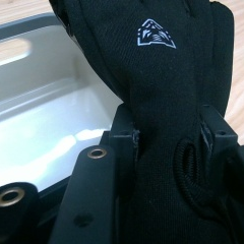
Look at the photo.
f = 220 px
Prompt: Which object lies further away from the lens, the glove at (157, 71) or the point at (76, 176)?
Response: the glove at (157, 71)

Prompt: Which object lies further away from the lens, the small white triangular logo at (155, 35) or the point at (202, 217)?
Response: the small white triangular logo at (155, 35)

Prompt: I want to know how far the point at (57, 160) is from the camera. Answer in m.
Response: approximately 0.243 metres

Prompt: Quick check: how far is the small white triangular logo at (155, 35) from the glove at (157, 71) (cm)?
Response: approximately 1.8 centimetres

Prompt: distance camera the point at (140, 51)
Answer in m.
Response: approximately 0.096 metres

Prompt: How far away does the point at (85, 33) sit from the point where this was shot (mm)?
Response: approximately 104 millimetres

